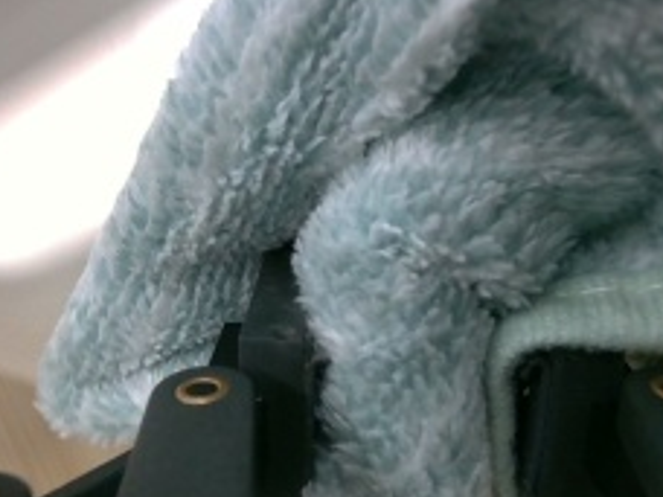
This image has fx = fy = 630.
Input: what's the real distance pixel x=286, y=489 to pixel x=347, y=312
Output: 23 millimeters
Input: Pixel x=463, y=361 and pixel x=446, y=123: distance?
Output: 28 millimeters
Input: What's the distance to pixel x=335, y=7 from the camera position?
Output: 69 millimeters
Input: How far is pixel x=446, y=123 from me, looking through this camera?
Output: 72 millimeters
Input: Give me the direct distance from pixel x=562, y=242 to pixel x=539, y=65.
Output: 21 millimeters
